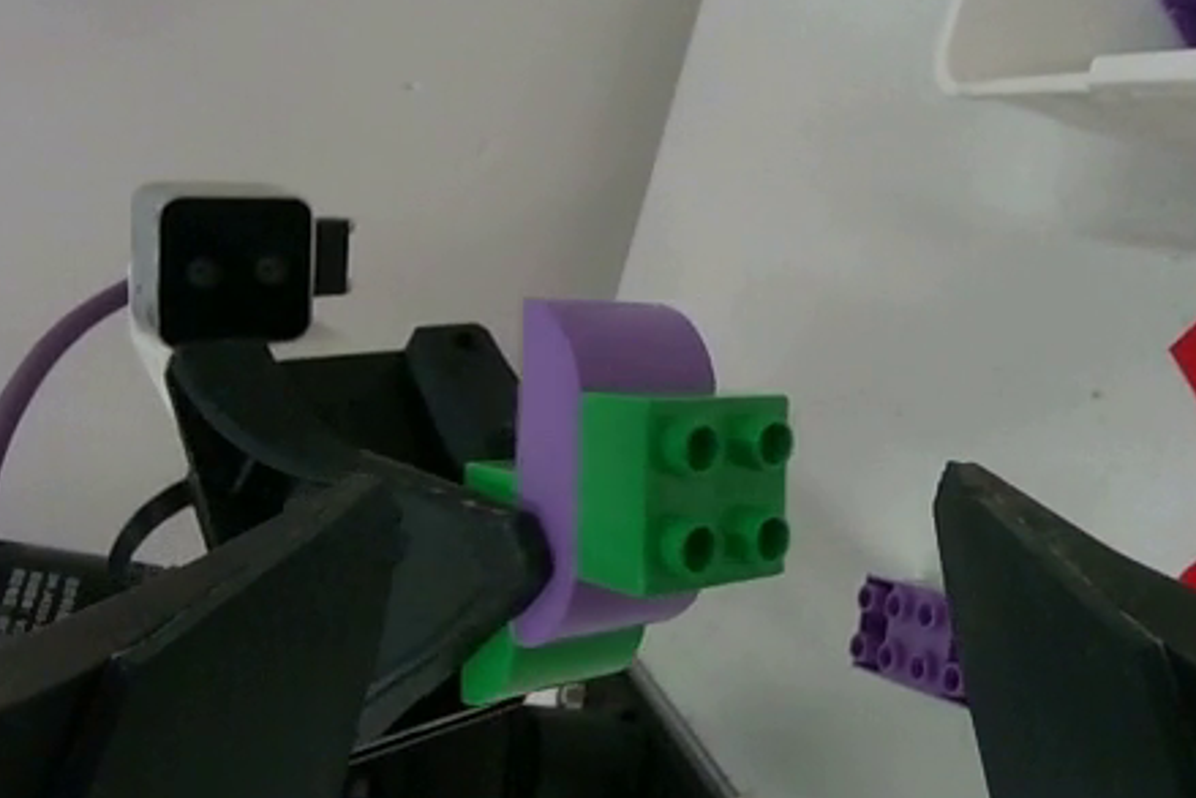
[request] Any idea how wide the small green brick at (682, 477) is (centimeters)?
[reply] about 3.5 centimeters
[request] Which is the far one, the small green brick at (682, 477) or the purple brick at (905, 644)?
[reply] the purple brick
